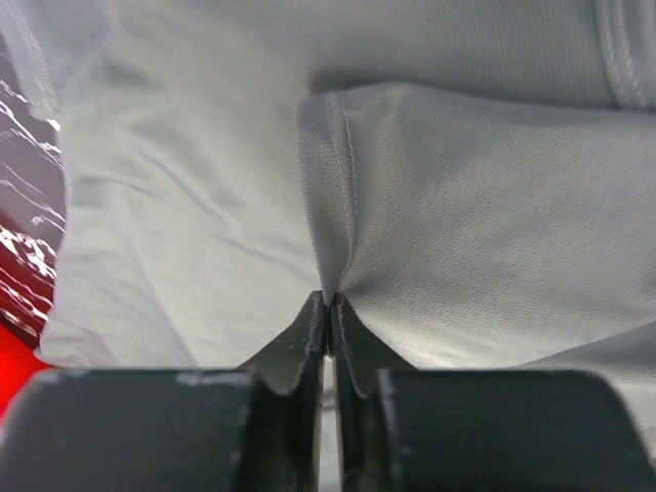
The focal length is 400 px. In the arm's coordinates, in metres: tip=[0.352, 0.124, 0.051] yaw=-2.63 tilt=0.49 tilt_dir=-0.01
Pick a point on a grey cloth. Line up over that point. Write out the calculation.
Grey cloth: pixel (482, 220)
Spot straight below the gripper: (346, 273)
Offset right in the picture ~ 0.045 m
Offset up in the picture ~ 0.027 m
Picture right, in the arm's axes = (cos(yaw), sin(yaw)) = (cos(-2.63), sin(-2.63)) = (-0.872, -0.490)
Picture up, in the arm's axes = (-sin(yaw), cos(yaw)) = (0.490, -0.872)
Move = offset right * picture right + offset up * picture up = 0.045 * (-0.872, -0.490) + 0.027 * (0.490, -0.872) = (-0.026, -0.046) m
New position = tip + move = (0.352, 0.124) + (-0.026, -0.046) = (0.326, 0.078) m
Length of the move = sqrt((-0.026)**2 + (-0.046)**2) = 0.053 m
Lined up before the move (within 0.02 m)? 0.053 >= 0.02, so no
